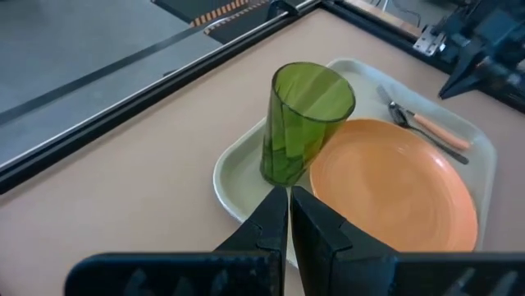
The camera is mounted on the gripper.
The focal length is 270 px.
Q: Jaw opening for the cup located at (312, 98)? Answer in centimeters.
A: approximately 8.0 centimeters
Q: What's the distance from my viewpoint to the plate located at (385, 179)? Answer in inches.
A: approximately 17.3 inches
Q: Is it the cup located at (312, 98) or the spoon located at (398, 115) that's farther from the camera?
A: the spoon
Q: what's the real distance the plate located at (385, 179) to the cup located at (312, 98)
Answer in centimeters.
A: approximately 20.7 centimeters
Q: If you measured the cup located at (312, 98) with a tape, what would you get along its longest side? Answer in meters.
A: approximately 0.141 meters
